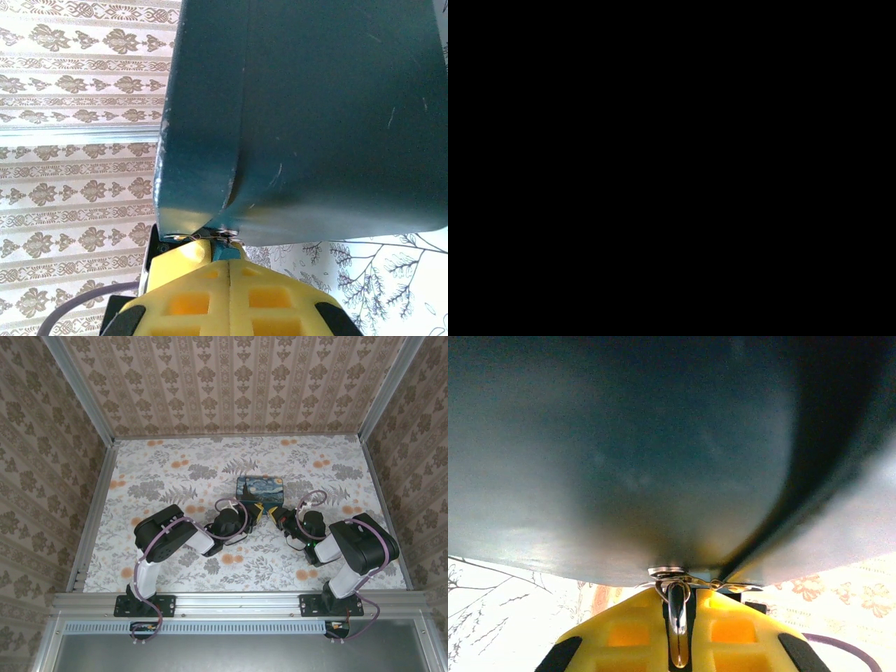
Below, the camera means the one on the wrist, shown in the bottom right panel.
- the key near column 678, row 616 to the spot at column 780, row 646 dist (centimetres): 2.5
- true distance the spot at column 498, row 655 to the spot at column 610, row 592 (centimetres): 12.4
- front-most of the key near column 678, row 616, the spot at column 475, row 594: key near column 678, row 616
- the spot at column 641, row 611 z-depth (centimetres): 7.6
- true distance the spot at column 475, row 594 to the spot at column 532, row 604 (centimetres): 3.9
- depth reading for the spot at column 498, row 655 (centimetres): 11.5
- 3D dist the spot at column 731, row 621 to the spot at column 641, row 611 (centimetres): 2.5
- depth to the spot at column 532, row 604 (centimetres): 13.2
